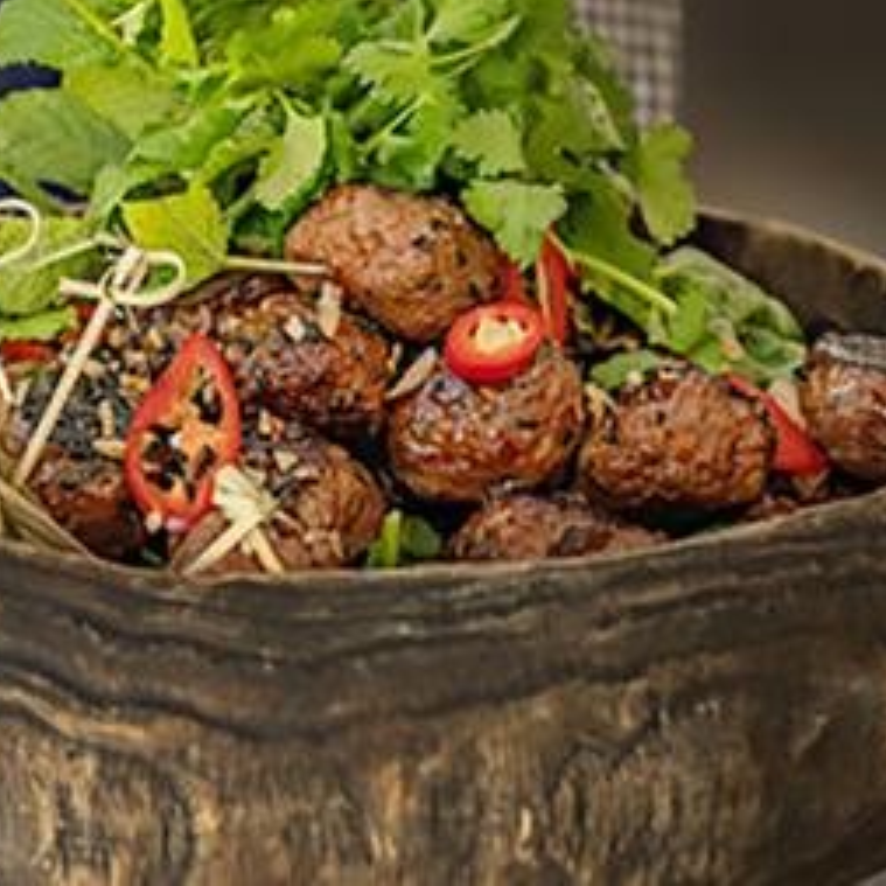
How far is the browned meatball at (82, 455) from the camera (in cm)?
59.3
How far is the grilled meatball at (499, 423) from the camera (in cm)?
60.5
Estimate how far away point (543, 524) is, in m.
0.568
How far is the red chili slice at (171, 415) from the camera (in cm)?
58.9
